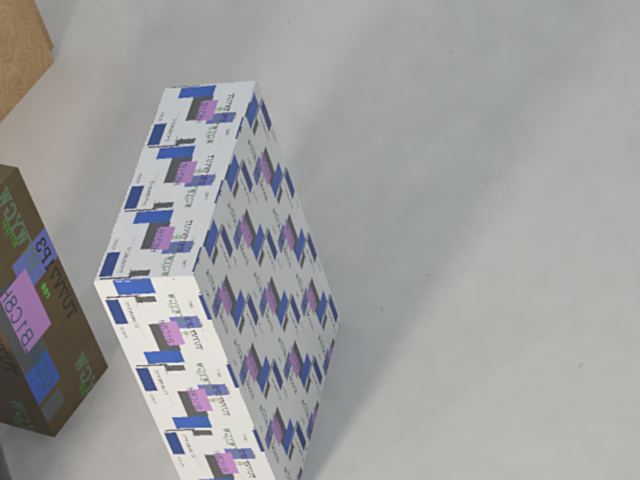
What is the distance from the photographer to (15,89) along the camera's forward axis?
176.5 cm

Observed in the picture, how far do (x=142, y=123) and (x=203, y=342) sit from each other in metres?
0.48

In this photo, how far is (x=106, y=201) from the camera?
5.398ft

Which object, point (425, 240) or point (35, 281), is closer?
point (35, 281)

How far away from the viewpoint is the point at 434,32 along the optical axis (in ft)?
5.57

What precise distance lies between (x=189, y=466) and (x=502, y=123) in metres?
0.40

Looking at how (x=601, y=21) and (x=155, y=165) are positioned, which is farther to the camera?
(x=601, y=21)

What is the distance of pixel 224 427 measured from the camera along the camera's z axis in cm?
131.0

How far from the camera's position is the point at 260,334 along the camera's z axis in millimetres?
1325

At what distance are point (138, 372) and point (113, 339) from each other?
0.789ft

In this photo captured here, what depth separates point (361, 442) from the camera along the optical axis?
1.39 metres

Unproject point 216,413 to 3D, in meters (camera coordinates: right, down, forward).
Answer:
(-0.062, 0.104, 1.303)

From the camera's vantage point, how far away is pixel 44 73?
1793 mm

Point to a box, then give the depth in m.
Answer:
(220, 289), 1.263 m

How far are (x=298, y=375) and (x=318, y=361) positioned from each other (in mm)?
44

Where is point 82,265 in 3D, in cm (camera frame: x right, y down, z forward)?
(-17.5, 1.9, 159.6)

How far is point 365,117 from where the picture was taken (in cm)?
164.1

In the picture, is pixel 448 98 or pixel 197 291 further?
pixel 448 98
